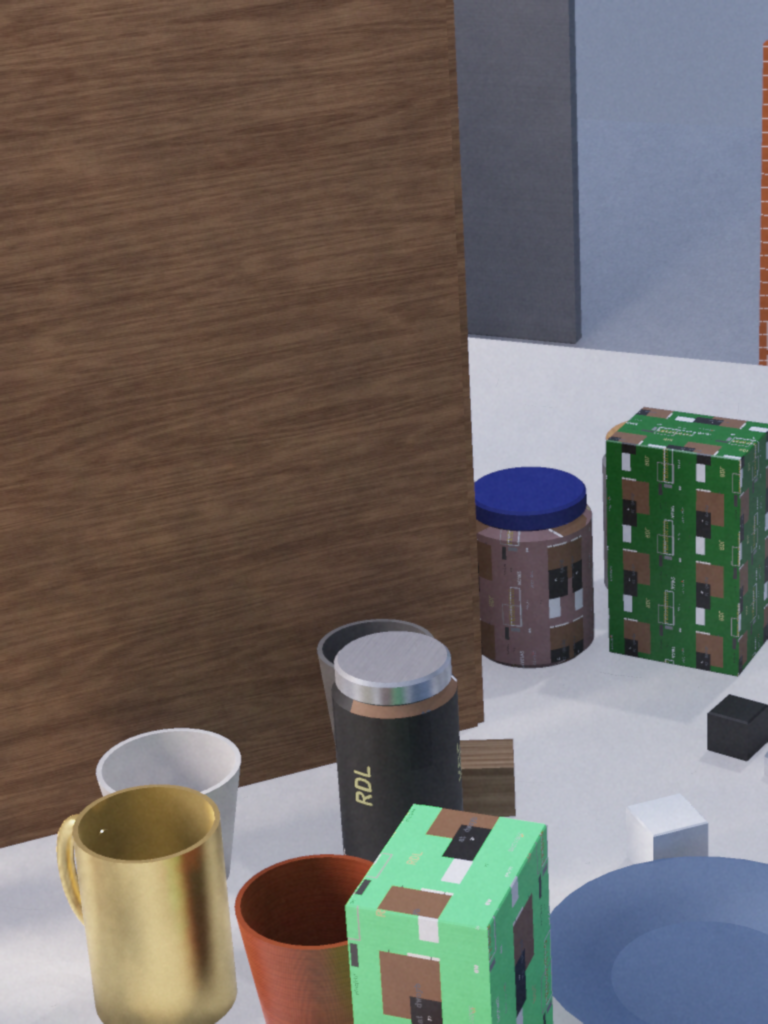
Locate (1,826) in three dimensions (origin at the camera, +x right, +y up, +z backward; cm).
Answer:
(-23.5, -19.3, -136.1)

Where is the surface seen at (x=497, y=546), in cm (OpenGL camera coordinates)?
(7.7, -2.3, -150.4)

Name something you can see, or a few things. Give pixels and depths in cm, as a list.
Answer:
- mug [152, 904]: 114.9 cm
- block [665, 830]: 127.8 cm

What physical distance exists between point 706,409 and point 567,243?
2339 millimetres

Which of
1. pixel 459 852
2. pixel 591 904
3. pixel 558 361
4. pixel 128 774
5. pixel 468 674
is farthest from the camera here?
pixel 558 361

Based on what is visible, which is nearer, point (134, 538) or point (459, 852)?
point (459, 852)

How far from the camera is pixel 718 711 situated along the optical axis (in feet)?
4.637

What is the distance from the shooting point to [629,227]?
5.032m

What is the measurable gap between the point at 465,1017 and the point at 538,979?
7.5 cm

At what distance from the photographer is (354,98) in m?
1.277

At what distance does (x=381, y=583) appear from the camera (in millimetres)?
1403

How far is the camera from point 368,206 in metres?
1.305

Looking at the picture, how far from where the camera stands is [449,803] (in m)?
1.281

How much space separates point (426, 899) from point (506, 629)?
0.529 m

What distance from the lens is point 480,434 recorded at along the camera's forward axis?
194.0 centimetres

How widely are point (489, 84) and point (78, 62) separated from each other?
120.72 inches

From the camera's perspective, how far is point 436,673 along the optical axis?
1248mm

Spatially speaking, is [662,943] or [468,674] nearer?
[662,943]
